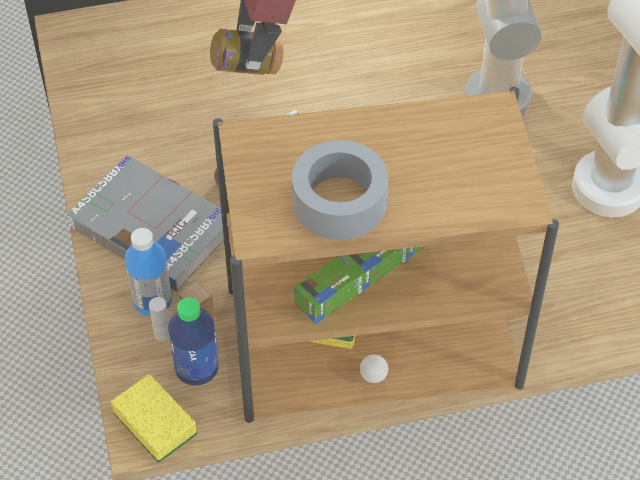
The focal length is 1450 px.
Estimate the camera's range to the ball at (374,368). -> Estimated at 6.6 ft.
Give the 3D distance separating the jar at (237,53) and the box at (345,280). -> Best guess: 1.5 ft.
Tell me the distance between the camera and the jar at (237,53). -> 7.0 ft, roughly.
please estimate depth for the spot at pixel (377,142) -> About 6.0 ft.
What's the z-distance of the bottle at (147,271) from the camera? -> About 6.7 ft from the camera.
